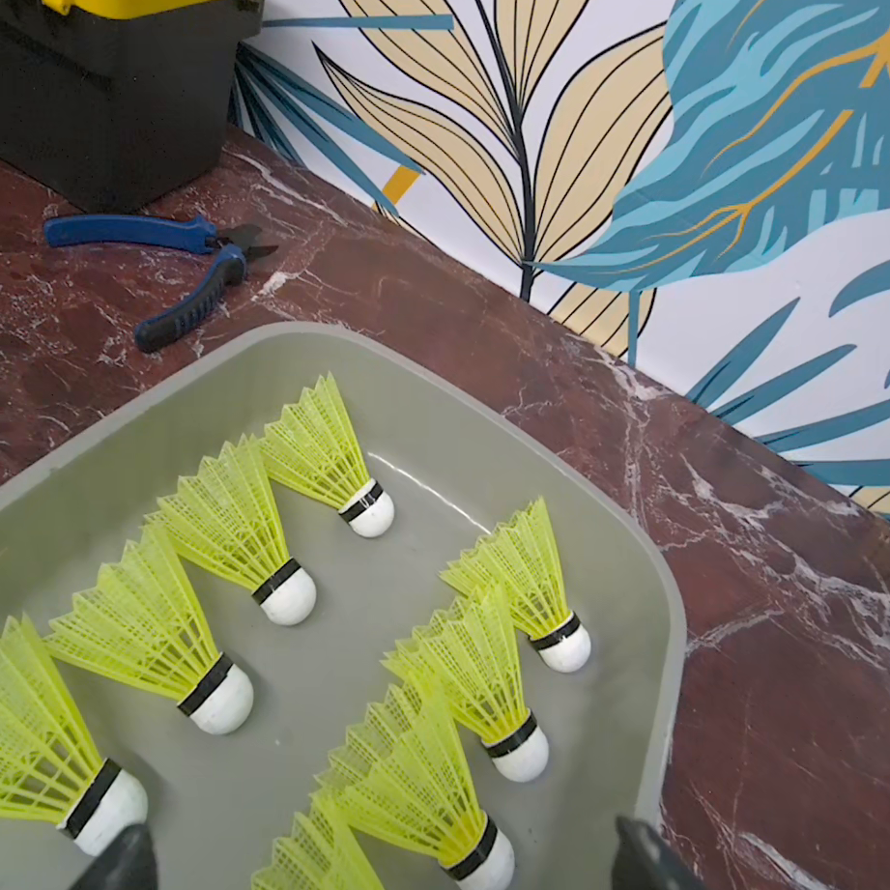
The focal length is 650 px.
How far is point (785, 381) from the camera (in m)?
0.544
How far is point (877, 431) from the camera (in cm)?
53.2
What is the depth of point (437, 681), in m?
0.274
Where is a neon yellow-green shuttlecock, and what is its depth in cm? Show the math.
Location: (220, 518)
Edges: (197, 470), (311, 607)
Size in the image = √((311 - 197)² + (607 - 470)²) = 178 px
Actual size ≈ 7.7 cm
Distance = focal length · actual size / size in the image = 650 · 7.7 / 178 = 28.1 cm
